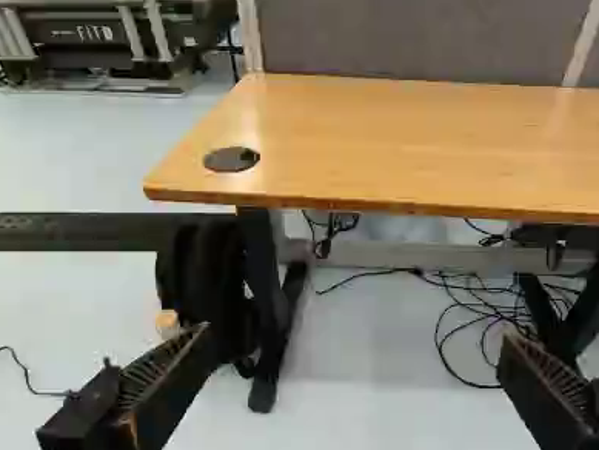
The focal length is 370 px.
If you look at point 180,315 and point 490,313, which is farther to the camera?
point 490,313

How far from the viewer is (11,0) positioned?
2.88m

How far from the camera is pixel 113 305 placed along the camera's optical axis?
4.361 ft

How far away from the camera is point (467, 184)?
560 millimetres

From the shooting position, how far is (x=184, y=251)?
3.181 feet

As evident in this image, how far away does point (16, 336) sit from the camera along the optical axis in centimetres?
126.2

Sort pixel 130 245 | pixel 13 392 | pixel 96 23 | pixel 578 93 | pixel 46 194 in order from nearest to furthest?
pixel 578 93, pixel 13 392, pixel 130 245, pixel 46 194, pixel 96 23

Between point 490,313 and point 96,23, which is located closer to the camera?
point 490,313

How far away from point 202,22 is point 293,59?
2074 millimetres

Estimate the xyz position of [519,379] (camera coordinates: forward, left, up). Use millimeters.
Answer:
(142, -95, -67)

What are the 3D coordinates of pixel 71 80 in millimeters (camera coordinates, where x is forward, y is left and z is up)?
(3271, 1774, 1120)

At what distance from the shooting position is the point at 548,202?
0.51m

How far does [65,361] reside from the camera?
1.16 metres

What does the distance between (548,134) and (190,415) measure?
108.4 centimetres

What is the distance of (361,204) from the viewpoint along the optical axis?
537 millimetres

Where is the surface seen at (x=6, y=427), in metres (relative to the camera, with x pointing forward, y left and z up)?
(1.014, 0.757, -0.530)

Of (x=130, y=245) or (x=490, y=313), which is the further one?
(x=130, y=245)

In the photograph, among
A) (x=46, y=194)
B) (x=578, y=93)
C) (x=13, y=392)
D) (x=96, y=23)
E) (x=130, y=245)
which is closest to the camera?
(x=578, y=93)

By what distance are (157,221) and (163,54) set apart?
5.443ft

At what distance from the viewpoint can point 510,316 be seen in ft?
3.69

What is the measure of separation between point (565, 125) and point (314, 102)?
1.787 feet

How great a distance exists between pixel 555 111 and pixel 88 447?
3.184 ft

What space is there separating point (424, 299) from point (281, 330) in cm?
50.9
